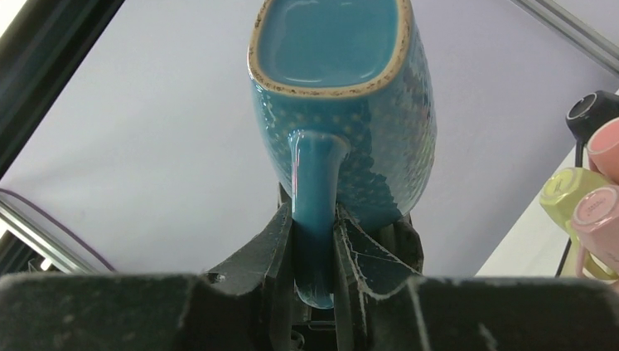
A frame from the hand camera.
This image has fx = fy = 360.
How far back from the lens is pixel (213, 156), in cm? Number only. 76.6
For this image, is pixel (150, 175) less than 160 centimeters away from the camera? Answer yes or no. yes
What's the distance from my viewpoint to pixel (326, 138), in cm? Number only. 10.7
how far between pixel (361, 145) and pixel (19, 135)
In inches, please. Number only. 87.7
